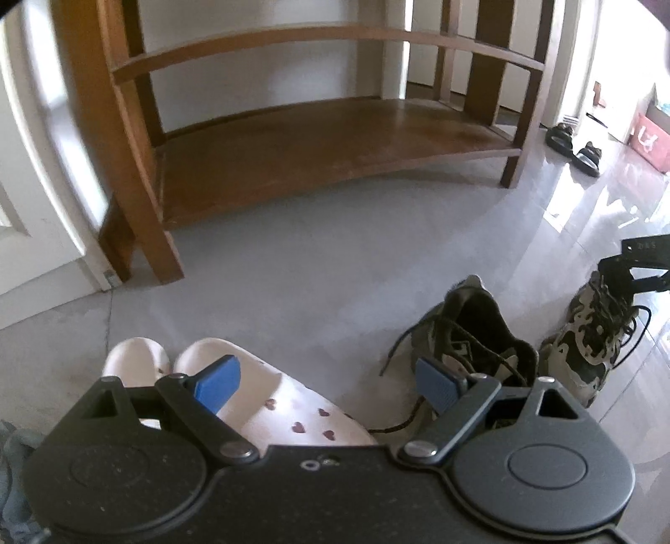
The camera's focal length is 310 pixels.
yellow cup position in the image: not in frame
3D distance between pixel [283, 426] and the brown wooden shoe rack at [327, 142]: 0.386 m
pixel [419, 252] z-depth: 0.418 m
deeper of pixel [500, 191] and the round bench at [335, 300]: no round bench in view
